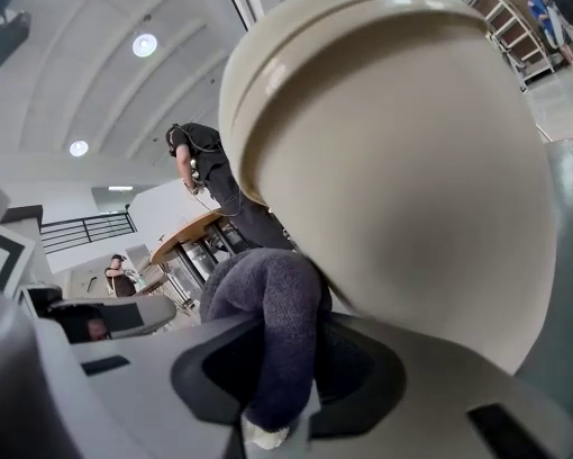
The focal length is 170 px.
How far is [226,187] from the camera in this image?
123.0 centimetres

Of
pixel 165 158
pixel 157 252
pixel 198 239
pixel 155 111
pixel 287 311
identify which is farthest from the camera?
pixel 165 158

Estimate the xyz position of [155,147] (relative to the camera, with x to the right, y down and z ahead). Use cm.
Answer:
(-526.3, -325.2, 539.9)

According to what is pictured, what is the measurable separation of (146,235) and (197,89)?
508.2 cm

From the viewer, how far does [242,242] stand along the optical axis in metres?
2.21

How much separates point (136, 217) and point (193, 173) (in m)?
5.10

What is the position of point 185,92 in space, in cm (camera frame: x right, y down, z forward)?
(-335.5, -452.5, 419.6)

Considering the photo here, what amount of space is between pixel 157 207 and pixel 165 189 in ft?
1.92

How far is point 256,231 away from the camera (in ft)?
4.21

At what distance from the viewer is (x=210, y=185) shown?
1.24 metres

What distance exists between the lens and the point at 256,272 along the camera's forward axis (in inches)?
3.83

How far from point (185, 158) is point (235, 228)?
1179 mm

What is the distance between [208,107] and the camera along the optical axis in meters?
5.36

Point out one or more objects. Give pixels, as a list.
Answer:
- dark cloth (271, 293)

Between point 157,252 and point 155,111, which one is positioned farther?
point 155,111

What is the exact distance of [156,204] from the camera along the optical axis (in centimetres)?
414.1

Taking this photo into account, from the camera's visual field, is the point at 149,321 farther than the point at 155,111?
No

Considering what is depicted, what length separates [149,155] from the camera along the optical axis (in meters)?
5.53
